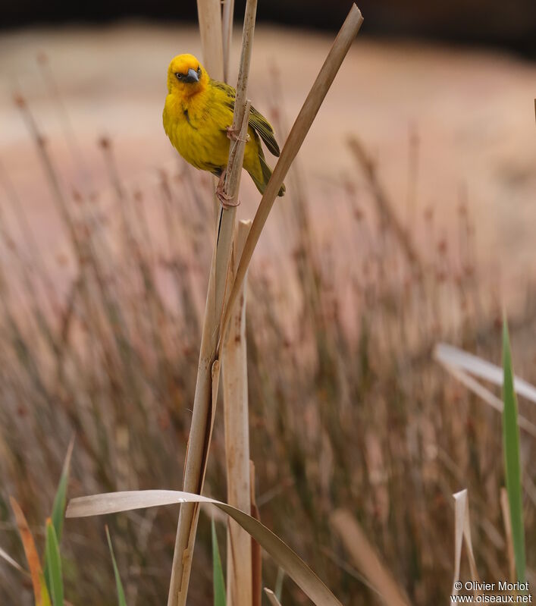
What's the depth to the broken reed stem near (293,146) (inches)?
About 33.6 in.
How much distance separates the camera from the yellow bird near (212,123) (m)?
It's roughly 0.902 m from the lens.
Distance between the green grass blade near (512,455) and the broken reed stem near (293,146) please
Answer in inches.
Roughly 14.1 in in a straight line.
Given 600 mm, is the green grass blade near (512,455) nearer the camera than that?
no
